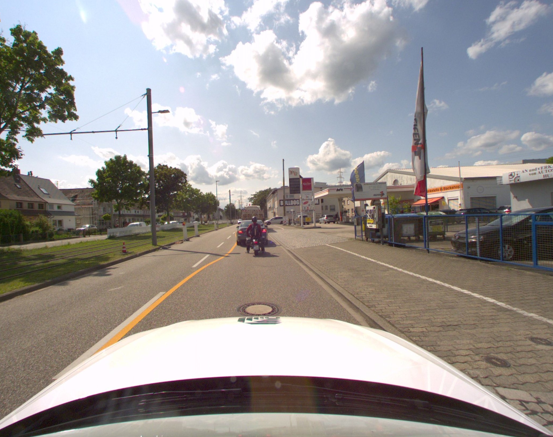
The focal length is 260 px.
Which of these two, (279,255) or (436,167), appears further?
(436,167)

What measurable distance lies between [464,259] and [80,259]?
14796 mm

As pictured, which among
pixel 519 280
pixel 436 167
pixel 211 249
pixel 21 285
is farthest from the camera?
pixel 436 167

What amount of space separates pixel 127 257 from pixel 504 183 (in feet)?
67.4

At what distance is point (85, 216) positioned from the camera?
166ft

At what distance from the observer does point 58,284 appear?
21.7ft

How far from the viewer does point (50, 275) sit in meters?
7.42

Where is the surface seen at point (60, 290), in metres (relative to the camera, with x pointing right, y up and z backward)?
(-5.40, -1.76, -6.00)

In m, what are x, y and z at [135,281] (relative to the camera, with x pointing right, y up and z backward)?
(-3.72, -1.64, -6.50)

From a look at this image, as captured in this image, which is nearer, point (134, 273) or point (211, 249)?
point (134, 273)

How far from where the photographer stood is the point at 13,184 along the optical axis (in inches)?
1431

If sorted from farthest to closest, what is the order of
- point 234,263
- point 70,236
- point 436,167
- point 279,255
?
point 436,167 → point 70,236 → point 279,255 → point 234,263

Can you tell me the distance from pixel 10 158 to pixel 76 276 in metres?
15.3

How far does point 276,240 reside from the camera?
726 inches

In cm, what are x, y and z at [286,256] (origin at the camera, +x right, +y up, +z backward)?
(34, -151, -1053)

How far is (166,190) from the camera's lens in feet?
141

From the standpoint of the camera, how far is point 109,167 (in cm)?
2771

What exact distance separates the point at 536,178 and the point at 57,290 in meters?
20.7

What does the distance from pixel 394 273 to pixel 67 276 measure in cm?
917

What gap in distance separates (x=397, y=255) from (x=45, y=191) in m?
55.4

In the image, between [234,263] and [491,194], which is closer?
[234,263]

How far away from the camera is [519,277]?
563 cm

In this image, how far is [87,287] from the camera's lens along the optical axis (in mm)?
6155
